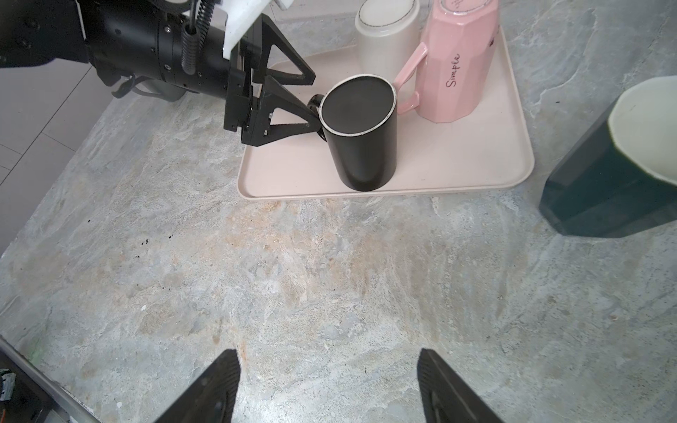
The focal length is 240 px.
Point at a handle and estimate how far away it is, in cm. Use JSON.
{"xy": [412, 102], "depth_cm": 32.5}
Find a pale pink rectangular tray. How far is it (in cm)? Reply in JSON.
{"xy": [473, 153], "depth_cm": 30.0}
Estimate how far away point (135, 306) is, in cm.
35.9
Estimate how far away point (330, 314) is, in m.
0.279
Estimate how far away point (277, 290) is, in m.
0.308
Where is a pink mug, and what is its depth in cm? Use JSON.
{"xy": [450, 60], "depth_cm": 25.7}
